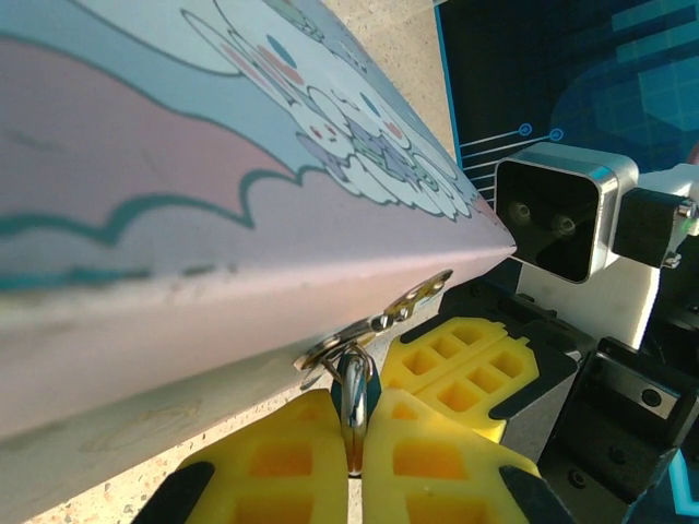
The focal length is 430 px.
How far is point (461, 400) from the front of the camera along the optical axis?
5.21 inches

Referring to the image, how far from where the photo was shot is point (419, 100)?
0.49 m

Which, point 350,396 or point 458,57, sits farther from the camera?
point 458,57

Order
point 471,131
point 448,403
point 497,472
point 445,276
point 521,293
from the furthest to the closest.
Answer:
1. point 471,131
2. point 521,293
3. point 448,403
4. point 445,276
5. point 497,472

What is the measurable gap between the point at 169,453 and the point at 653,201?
0.622ft

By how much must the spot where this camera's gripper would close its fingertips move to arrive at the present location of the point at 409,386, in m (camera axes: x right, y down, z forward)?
(0.018, 0.006, 0.043)

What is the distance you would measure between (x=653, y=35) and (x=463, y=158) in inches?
10.89

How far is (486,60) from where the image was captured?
2.106ft

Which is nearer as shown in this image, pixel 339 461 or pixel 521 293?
pixel 339 461

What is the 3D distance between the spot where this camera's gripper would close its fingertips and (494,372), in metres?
0.06

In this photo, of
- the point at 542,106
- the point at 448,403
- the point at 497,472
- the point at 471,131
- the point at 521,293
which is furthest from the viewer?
the point at 471,131

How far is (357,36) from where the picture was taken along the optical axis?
36.1 cm

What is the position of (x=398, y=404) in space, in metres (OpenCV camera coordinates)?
(0.009, 0.028, 0.083)

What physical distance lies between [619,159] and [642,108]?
0.53 metres

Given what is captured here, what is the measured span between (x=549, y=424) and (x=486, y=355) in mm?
30

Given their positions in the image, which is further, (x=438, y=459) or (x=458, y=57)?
(x=458, y=57)

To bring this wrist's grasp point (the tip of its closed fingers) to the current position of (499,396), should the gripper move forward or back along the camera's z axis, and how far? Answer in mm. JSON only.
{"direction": "forward", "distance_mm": 37}

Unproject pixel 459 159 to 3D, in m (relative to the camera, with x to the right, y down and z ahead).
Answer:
(0.170, -0.157, 0.657)

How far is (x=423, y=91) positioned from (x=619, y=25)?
294mm

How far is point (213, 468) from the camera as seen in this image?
0.202 feet

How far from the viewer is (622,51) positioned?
1.820 feet

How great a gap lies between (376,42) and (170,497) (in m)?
0.42

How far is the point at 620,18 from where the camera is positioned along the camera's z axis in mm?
554

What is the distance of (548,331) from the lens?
153mm

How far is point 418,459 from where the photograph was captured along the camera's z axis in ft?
0.23

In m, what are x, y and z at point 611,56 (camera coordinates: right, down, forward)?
(0.349, -0.274, 0.561)

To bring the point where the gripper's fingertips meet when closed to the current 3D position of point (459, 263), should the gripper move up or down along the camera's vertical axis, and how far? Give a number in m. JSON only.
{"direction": "up", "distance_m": 0.034}
